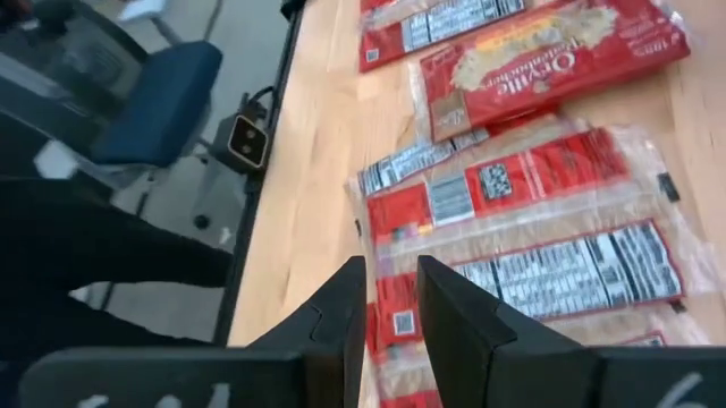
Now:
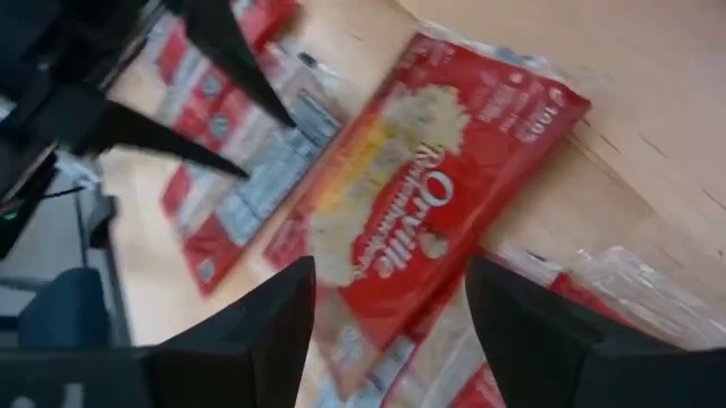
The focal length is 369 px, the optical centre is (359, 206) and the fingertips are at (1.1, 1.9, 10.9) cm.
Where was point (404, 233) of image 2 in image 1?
[526, 77]
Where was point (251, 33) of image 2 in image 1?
out of view
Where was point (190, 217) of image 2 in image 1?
[380, 17]
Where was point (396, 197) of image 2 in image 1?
[534, 58]
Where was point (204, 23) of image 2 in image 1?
out of view
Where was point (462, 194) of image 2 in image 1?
[577, 70]
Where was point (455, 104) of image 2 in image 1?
[610, 22]
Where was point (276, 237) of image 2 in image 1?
[435, 54]
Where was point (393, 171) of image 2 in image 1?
[542, 45]
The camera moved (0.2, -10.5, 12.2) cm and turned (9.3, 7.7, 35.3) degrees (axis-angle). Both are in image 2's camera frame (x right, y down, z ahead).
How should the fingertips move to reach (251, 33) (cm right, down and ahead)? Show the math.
In image 1: out of view, so can't triangulate
Estimated depth ≈ 27.8 cm
Right of the camera ≈ -8.3 cm
Down from the camera ≈ -13.2 cm
Offset = (right, down, depth) - fingertips = (-8.3, -13.2, 27.8) - (1.1, 1.9, 10.9) = (-9.4, -15.1, 16.9) cm
Between the fingers? no
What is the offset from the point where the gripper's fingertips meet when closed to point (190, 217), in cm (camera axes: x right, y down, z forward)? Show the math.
In image 1: (380, 17)
Lens distortion: small
Corrected for the turn = (380, 17) rotated by (-9.3, -7.7, -35.3) degrees = (243, 117)
Parallax in y = 117 - 217 = -100 px
Pixels from centre = 117 - 206 = -89 px
Depth = (focal length * move down - pixels from centre * move ahead) / parallax = (369 * (-10.5) - (-89) * 12.2) / (-100) = (-3874.5 - (-1085.8)) / (-100) = -2788.7 / (-100) = 27.9 cm
Right of the camera ≈ -12.9 cm
Down from the camera ≈ 0.8 cm
Offset = (right, down, depth) - fingertips = (-12.9, 0.8, 27.9) - (1.1, 1.9, 10.9) = (-14.0, -1.1, 17.0) cm
Between the fingers? no
